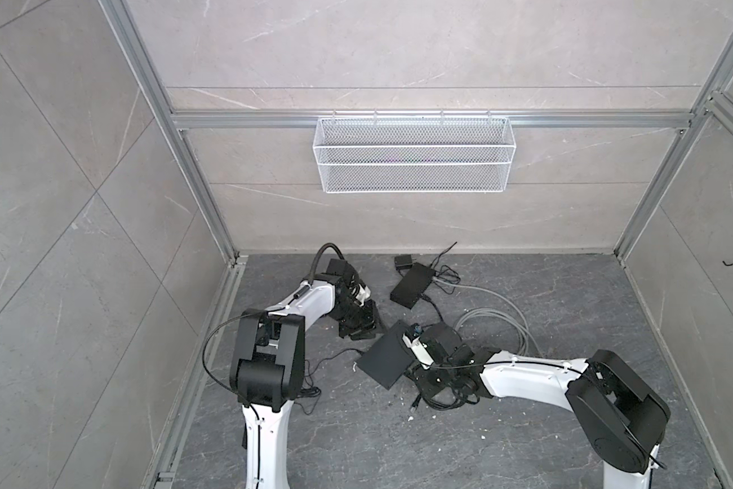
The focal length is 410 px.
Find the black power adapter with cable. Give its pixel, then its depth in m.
(403, 262), 1.200 m
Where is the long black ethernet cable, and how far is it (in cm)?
(422, 295), 112.3 cm
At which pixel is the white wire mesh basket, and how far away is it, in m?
(347, 162), 0.959 m
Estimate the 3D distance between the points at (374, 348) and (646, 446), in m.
0.65
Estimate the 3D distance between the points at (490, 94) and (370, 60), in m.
0.27
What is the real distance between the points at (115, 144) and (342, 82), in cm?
46.5
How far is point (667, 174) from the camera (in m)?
1.04
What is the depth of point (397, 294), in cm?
111.2
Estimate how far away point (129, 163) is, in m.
0.82
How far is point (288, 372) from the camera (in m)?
0.59
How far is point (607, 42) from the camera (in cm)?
83.7
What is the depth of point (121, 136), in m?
0.81
